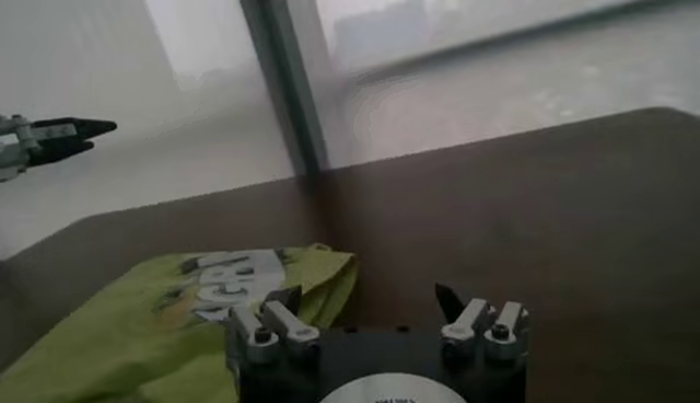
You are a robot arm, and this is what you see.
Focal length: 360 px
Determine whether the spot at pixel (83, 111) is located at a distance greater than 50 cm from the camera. Yes
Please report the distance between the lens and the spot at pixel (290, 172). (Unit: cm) 84.9
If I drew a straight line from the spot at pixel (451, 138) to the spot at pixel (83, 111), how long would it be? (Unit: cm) 85.8
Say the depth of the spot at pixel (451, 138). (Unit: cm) 78.7
